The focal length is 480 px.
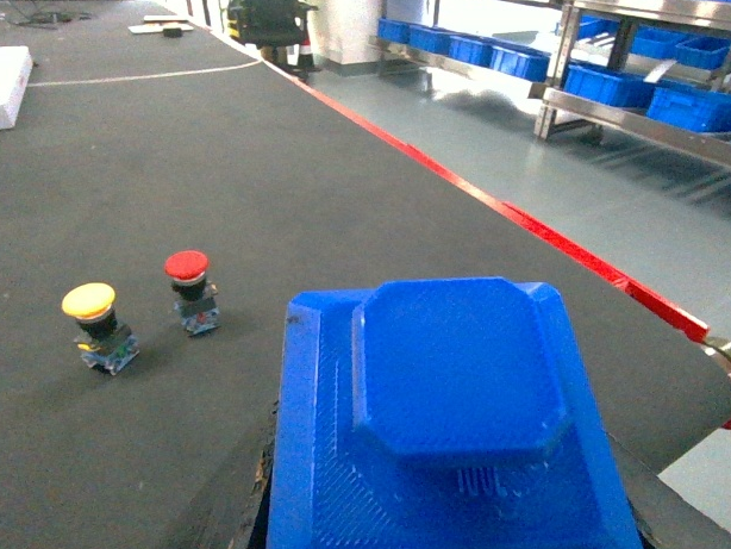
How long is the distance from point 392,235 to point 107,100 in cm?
84.5

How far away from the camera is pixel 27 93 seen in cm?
113.6

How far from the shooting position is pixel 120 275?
566mm

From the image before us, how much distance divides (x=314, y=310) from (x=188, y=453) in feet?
1.161

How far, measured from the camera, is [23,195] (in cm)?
73.0

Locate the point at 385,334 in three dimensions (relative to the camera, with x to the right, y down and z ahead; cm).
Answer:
(0.3, 0.8, 6.7)

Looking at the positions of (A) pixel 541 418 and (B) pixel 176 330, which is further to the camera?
(B) pixel 176 330

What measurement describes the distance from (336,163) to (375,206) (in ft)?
0.573

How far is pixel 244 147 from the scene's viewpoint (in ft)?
2.997

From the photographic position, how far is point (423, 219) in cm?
69.6

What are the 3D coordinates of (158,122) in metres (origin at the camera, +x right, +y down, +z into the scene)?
(-0.426, -0.315, 1.010)

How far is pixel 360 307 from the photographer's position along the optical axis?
0.226ft

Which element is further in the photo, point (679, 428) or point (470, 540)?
point (679, 428)

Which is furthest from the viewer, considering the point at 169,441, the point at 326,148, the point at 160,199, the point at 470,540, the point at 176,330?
the point at 326,148

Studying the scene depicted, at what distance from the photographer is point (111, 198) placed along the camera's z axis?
73.1cm

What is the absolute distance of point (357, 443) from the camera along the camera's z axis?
6.3 cm

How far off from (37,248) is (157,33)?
147.8 centimetres

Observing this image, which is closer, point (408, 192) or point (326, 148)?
point (408, 192)

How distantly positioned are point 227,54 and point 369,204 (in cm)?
108.2

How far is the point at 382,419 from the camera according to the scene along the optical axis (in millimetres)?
60

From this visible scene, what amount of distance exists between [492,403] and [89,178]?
878 mm

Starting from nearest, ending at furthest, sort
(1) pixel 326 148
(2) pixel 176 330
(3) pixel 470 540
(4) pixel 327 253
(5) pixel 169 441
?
1. (3) pixel 470 540
2. (5) pixel 169 441
3. (2) pixel 176 330
4. (4) pixel 327 253
5. (1) pixel 326 148

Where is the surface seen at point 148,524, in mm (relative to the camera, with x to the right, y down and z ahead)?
(-151, 174, 330)
